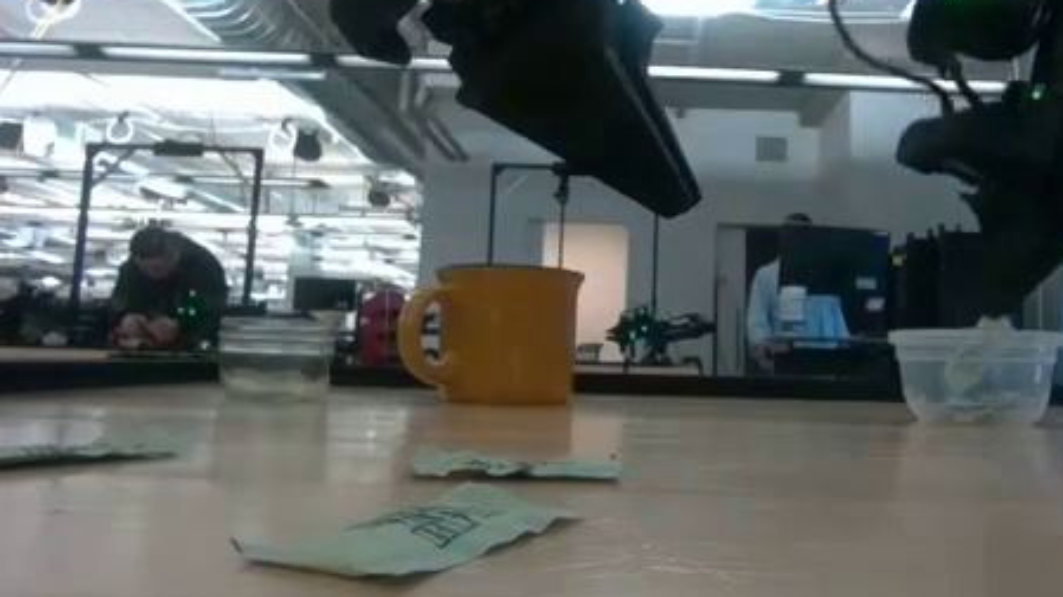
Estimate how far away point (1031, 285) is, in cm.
47.6
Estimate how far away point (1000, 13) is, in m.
0.468
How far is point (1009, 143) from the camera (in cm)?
43.2
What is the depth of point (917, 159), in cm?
44.7
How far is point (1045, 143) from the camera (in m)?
0.454
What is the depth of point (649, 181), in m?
0.261
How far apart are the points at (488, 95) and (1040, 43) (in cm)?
37.8
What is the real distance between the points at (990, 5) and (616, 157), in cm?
33.0
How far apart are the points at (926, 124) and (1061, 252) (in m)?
0.117
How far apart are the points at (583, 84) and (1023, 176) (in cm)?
31.0
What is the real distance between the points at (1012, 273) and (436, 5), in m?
0.395
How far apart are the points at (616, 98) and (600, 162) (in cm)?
2.2
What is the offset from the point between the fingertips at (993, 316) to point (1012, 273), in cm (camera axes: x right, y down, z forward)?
0.2, -2.7, -2.1
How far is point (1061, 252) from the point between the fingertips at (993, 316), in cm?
5.5
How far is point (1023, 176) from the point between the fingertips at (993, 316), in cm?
9.2
